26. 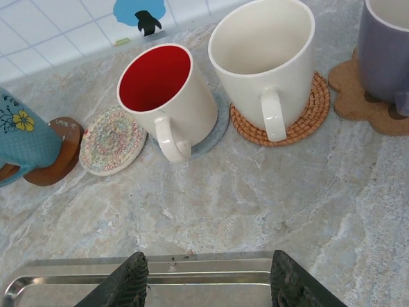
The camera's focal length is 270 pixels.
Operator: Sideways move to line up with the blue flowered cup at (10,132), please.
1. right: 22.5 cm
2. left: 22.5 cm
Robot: 2
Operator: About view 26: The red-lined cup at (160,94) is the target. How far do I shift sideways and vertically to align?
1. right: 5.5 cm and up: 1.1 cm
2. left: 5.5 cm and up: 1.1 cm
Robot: 2
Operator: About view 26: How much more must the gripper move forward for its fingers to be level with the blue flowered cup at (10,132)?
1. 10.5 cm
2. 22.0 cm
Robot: 2
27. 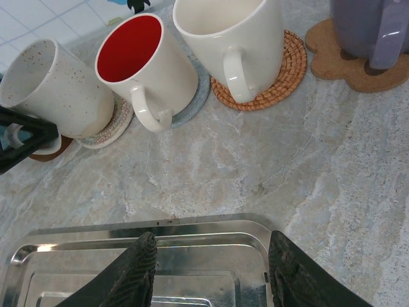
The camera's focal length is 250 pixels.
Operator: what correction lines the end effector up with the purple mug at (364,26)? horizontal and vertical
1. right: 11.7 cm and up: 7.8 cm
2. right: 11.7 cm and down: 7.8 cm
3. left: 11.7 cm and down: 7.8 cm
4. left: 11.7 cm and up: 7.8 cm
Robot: 1
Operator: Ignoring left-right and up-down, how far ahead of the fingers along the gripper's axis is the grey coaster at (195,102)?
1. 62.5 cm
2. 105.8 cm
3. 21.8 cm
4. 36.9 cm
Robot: 3
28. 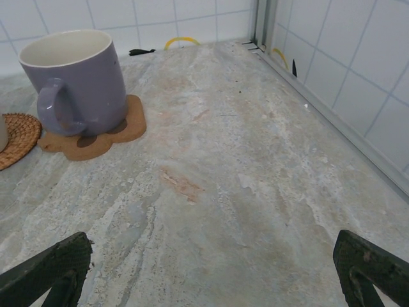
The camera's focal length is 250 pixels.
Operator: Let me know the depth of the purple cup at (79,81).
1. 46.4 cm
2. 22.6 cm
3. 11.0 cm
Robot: 2
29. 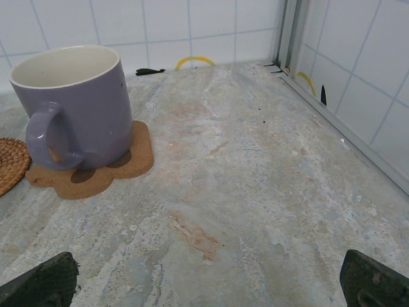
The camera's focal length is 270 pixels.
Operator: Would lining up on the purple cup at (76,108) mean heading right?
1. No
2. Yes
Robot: 1
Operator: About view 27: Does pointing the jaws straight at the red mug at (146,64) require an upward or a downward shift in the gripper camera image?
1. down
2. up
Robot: 2
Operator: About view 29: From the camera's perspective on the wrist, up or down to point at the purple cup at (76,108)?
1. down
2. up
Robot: 2
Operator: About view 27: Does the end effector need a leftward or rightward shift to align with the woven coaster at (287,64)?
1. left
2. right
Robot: 2
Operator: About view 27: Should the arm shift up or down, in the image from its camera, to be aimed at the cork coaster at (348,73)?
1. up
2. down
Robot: 1
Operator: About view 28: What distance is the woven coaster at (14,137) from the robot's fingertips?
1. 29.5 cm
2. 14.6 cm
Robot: 1
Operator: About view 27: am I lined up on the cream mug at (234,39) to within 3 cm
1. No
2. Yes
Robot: 1
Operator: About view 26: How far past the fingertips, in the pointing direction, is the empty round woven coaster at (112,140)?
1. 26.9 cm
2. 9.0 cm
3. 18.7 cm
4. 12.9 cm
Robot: 1
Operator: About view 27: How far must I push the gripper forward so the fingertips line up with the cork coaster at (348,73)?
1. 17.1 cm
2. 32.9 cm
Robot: 1
